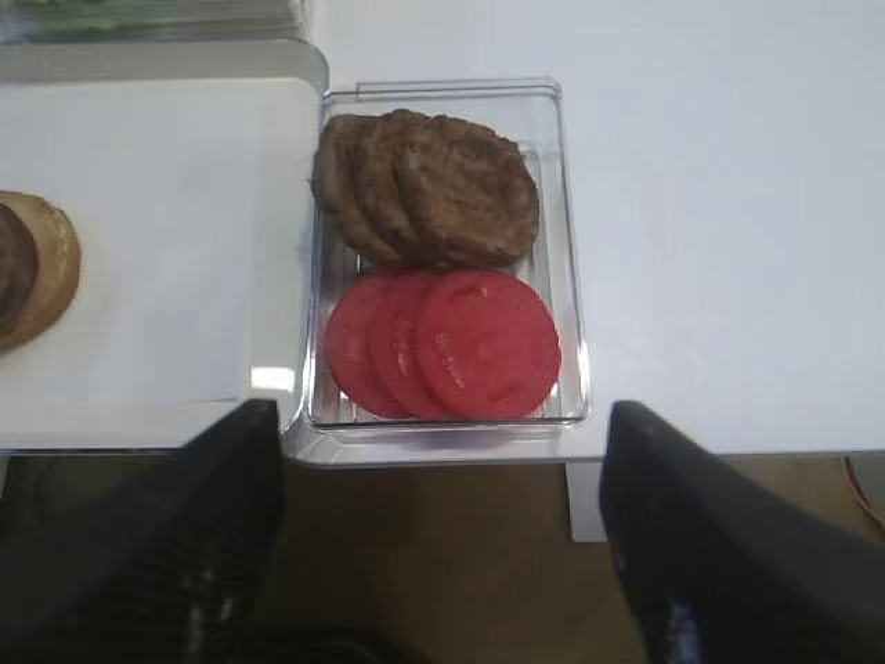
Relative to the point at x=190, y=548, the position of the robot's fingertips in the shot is higher.
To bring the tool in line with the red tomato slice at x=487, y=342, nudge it right.
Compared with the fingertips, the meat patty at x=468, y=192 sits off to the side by 1.4 cm to the right.
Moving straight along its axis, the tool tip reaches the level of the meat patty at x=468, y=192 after 25.3 cm.
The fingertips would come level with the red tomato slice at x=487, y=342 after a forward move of 21.2 cm.
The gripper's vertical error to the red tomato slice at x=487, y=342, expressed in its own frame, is 7.5 cm down.
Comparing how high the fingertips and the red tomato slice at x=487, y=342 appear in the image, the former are lower.
